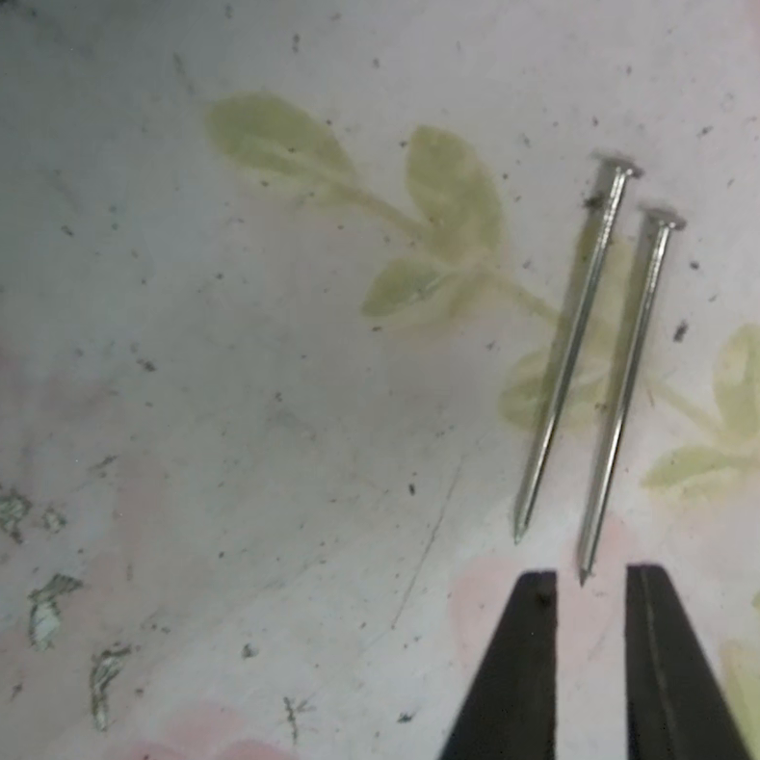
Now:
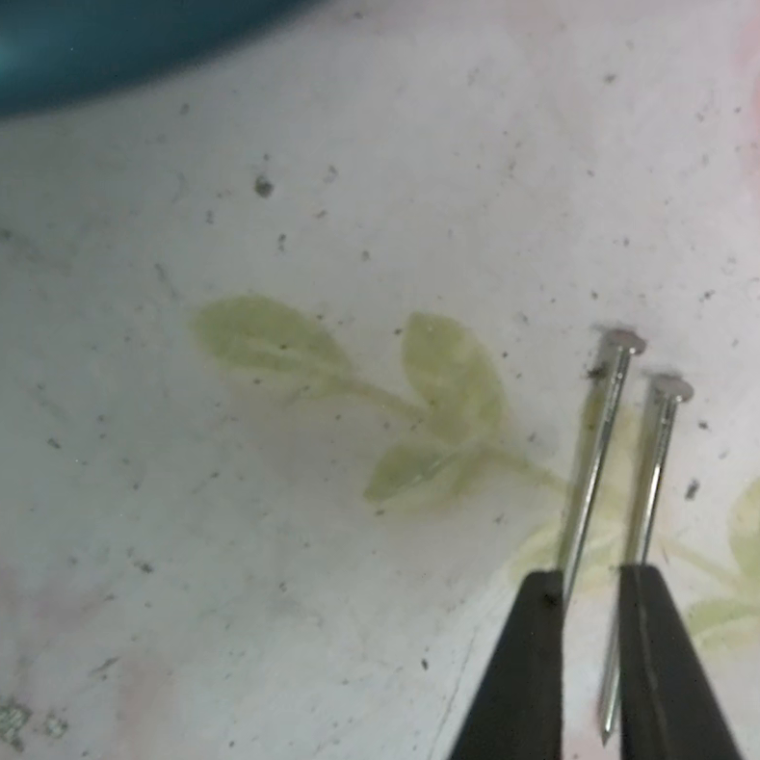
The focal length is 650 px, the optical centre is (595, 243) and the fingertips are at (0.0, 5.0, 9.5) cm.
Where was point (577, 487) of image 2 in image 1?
[568, 319]
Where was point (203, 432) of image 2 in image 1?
[210, 232]
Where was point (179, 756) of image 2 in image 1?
[171, 562]
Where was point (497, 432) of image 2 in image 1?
[494, 255]
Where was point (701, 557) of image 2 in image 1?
[686, 401]
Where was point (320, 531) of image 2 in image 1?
[317, 343]
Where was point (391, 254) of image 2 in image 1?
[401, 64]
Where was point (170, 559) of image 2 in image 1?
[171, 359]
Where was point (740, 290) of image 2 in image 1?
[737, 128]
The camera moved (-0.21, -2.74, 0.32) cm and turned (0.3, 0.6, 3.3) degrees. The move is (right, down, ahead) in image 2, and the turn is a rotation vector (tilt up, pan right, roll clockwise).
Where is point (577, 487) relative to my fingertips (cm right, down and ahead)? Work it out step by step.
In image 1: (568, 319)
Lens distortion: small
With the camera's turn undone = (568, 319) rotated by (-0.3, -0.6, -3.3) degrees = (566, 324)
Shift in y = 324 - 487 = -163 px
Pixels from centre = 324 - 243 = 81 px
Depth = (focal length * move down - pixels from centre * move ahead) / shift = (650 * (-2.74) - 81 * 0.32) / (-163) = (-1781 - 25.92) / (-163) = -1806.92 / (-163) = 11.1 cm
Right of the camera ~ -0.3 cm
Down from the camera ~ 3.9 cm
From the fingertips = (right, down, depth) - fingertips = (-0.3, 3.9, 11.1) - (0.0, 5.0, 9.5) = (-0.3, -1.1, 1.6) cm
Would closing now pinch that exact spot? no
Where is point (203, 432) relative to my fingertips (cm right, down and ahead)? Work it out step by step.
In image 1: (210, 232)
Lens distortion: small
With the camera's turn undone = (210, 232) rotated by (-0.3, -0.6, -3.3) degrees = (201, 258)
Shift in y = 258 - 432 = -174 px
Pixels from centre = 258 - 243 = 15 px
Depth = (focal length * move down - pixels from centre * move ahead) / shift = (650 * (-2.74) - 15 * 0.32) / (-174) = (-1781 - 4.8) / (-174) = -1785.8 / (-174) = 10.3 cm
Right of the camera ~ -6.3 cm
Down from the camera ~ 2.8 cm
From the fingertips = (right, down, depth) - fingertips = (-6.3, 2.8, 10.3) - (0.0, 5.0, 9.5) = (-6.3, -2.2, 0.8) cm
Would closing now pinch that exact spot? no
